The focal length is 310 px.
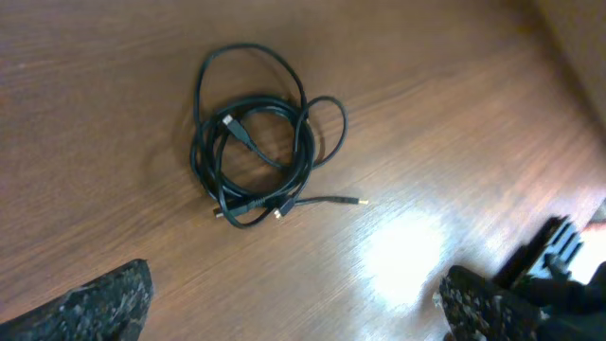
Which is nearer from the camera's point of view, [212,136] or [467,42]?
[212,136]

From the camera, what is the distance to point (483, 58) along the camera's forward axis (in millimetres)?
595

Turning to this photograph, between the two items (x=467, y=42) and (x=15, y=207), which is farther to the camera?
(x=467, y=42)

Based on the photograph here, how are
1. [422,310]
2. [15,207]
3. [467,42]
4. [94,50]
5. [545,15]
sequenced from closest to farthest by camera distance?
[15,207], [94,50], [422,310], [467,42], [545,15]

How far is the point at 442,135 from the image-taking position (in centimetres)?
49.4

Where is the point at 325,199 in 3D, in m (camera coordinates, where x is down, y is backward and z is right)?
(0.034, -0.379, 0.027)

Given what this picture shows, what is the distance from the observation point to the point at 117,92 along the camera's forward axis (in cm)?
31.5

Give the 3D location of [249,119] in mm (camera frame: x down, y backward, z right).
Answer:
(-61, -366, -64)

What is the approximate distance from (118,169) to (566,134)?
829 mm

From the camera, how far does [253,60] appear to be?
388mm

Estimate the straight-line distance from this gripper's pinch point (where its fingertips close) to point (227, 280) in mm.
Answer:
244

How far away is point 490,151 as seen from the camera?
0.534 meters

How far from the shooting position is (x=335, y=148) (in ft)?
1.312

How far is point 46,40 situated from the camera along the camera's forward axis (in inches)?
11.82

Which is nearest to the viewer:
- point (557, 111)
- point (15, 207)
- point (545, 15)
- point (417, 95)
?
point (15, 207)

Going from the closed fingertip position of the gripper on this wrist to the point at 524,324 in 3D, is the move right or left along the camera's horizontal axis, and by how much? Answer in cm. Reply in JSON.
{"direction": "right", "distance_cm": 4.8}

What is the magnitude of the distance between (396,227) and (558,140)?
0.481 m

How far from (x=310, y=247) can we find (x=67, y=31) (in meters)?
0.342

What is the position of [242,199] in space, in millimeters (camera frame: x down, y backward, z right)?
(30, -326, -64)

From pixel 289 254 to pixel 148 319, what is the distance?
0.149 metres

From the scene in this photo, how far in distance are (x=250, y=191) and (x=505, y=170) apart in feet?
1.522

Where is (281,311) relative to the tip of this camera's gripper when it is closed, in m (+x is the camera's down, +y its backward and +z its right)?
(0.116, -0.232, -0.022)

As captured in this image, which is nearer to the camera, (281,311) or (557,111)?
(281,311)

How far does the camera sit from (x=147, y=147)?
1.029 ft

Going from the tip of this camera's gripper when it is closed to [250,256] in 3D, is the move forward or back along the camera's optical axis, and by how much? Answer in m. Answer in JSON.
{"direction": "forward", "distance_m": 0.233}

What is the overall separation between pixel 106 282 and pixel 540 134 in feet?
2.477

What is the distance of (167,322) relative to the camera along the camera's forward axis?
0.284m
